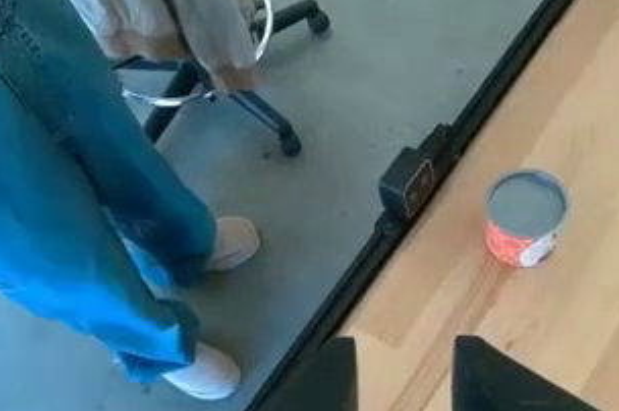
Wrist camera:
Prompt: how wide the can at pixel (528, 196) is? No need to be exact. Spell it out.
Response: Sixty millimetres

